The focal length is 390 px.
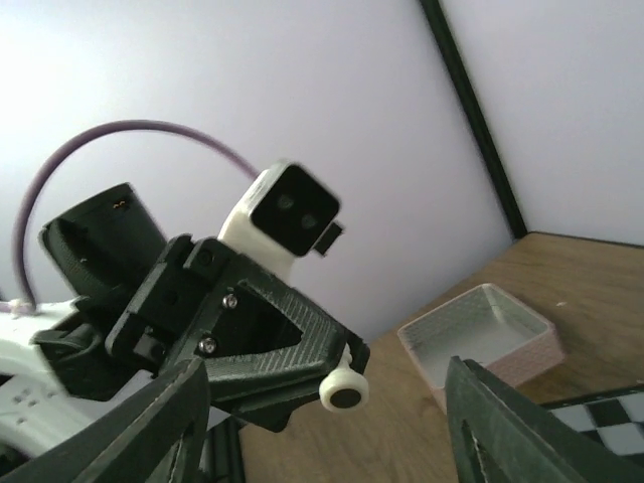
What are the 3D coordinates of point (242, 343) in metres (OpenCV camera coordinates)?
(-0.035, 0.046, 0.178)

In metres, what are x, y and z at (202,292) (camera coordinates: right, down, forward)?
(-0.057, 0.025, 0.192)

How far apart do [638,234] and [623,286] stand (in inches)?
5.44

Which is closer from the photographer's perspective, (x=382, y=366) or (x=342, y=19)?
(x=382, y=366)

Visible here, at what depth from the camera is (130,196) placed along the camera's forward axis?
0.244 m

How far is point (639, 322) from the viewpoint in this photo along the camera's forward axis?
493 mm

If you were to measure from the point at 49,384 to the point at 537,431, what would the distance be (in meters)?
0.509

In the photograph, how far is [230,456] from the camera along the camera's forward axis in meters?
0.649

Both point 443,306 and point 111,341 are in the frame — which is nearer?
point 111,341

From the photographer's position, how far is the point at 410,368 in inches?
24.76

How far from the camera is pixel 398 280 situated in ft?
2.731

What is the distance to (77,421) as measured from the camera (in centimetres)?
41.9

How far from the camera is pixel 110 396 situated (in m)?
0.277

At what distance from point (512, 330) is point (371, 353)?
0.796 ft

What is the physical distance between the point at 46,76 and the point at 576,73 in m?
0.815

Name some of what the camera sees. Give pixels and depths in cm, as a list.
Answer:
- tray [486,323]: 64.0 cm

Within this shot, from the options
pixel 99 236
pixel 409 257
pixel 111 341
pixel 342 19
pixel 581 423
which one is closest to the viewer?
pixel 111 341

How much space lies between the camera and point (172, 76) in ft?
2.153
